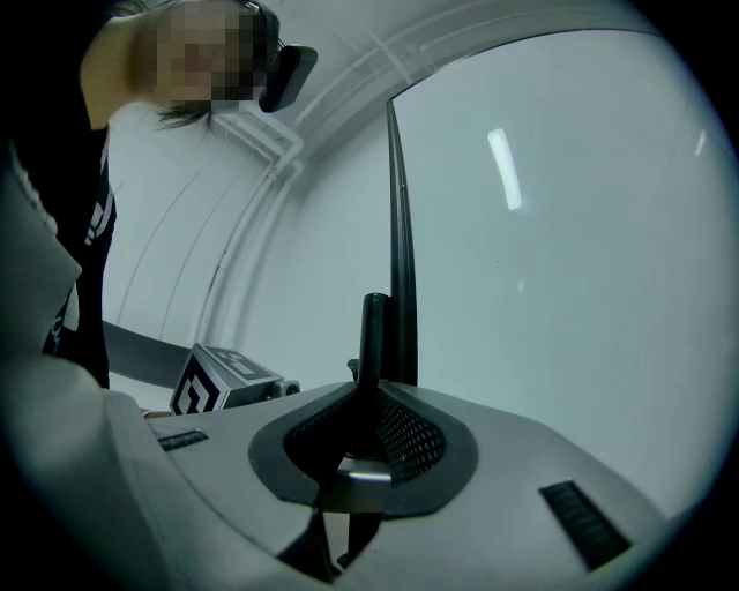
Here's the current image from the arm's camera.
depth from camera for the point at (372, 335)
Measure in mm. 113 millimeters
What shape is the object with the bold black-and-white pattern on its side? Roughly a cube
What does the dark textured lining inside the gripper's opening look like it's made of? Black plastic or rubber
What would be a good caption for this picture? A fisheye view from a gripper shows a person in dark clothing standing in a pale room beside a large glossy white panel.
What's the distance from my viewpoint to point (527, 262)? Measure in mm. 324 millimeters
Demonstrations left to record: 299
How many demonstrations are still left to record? There are 299 demonstrations left to record.
Find the depth of point (254, 277). Measure in mm. 1078 millimeters
Is distance camera to point (300, 305) smaller than 500 millimeters? Yes or no? no
